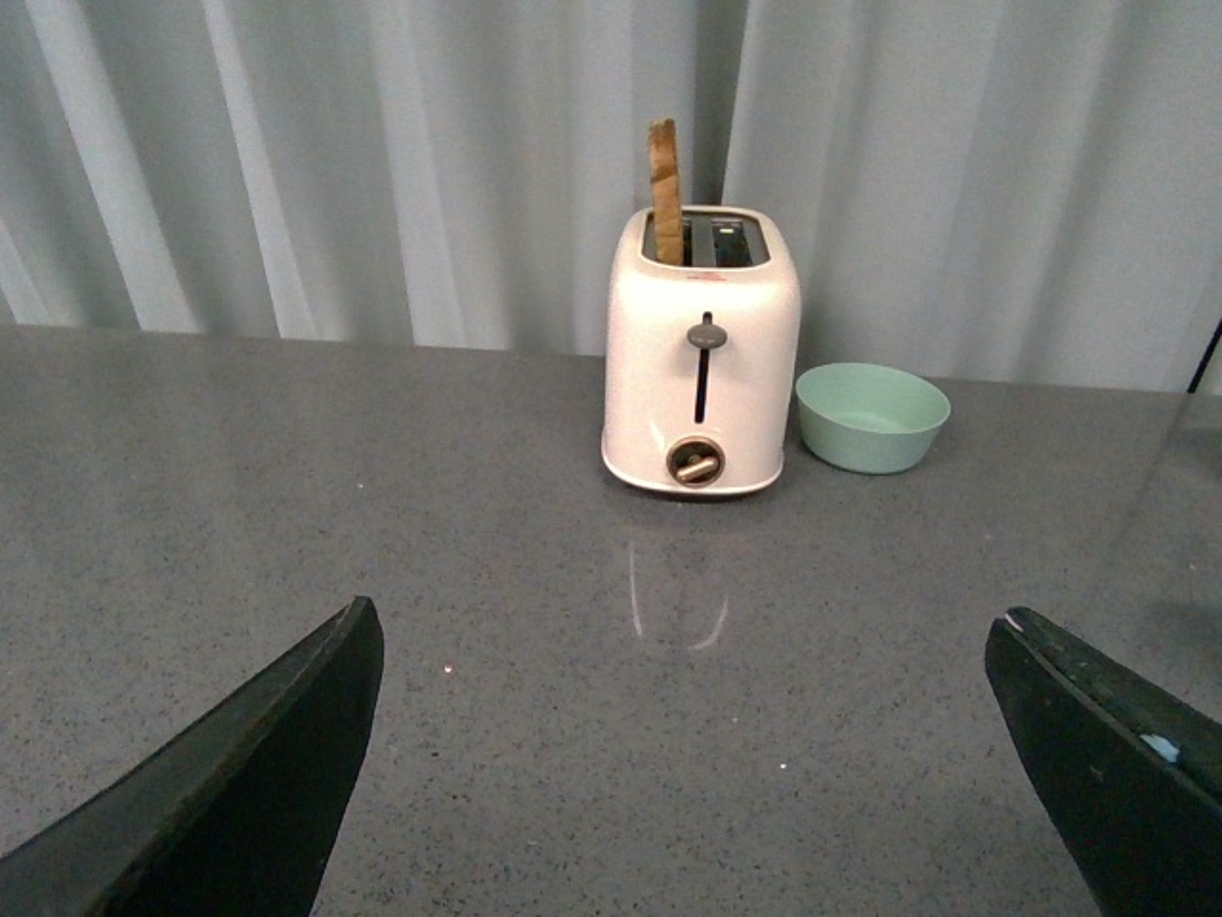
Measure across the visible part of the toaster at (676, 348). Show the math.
Physical size ≈ 12.4 cm
Opposite edges: (608, 346), (795, 354)
Apparent size = √((795 - 608)² + (354 - 346)²) = 187 px
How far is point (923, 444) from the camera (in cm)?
57.7
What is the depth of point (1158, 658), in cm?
43.3
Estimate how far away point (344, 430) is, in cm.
64.8
